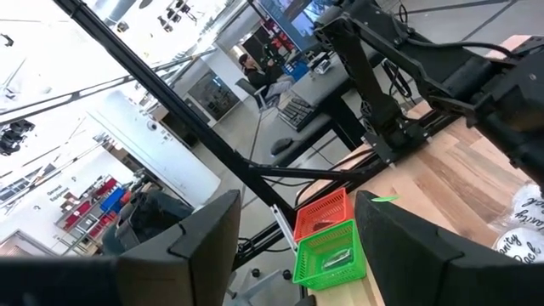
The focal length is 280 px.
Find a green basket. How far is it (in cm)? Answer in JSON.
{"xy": [337, 238], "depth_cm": 62.0}
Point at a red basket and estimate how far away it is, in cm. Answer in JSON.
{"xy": [329, 211], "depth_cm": 71.9}
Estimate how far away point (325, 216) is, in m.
0.724
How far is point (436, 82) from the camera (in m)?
0.357
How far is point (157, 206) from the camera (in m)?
1.818
